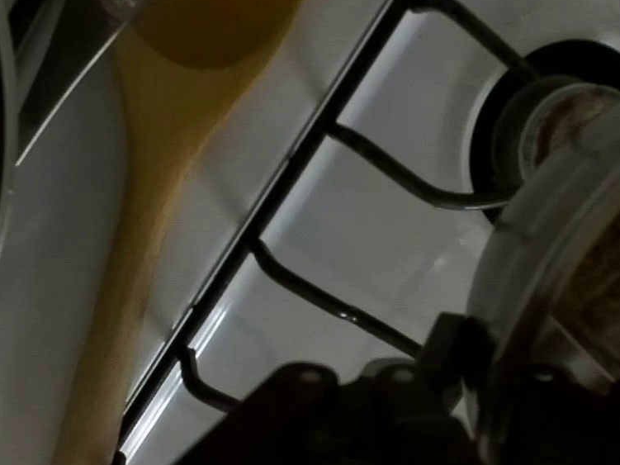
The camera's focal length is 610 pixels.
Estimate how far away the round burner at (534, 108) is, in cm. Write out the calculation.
Physical size ≈ 8.3 cm
Endpoints: (470, 159), (612, 49)
Size in the image = √((612 - 470)² + (159 - 49)²) = 180 px
Depth = focal length · physical size / size in the image = 610 · 8.3 / 180 = 28.1 cm
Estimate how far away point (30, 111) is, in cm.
20.4
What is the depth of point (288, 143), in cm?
24.0
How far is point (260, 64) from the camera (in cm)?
21.3
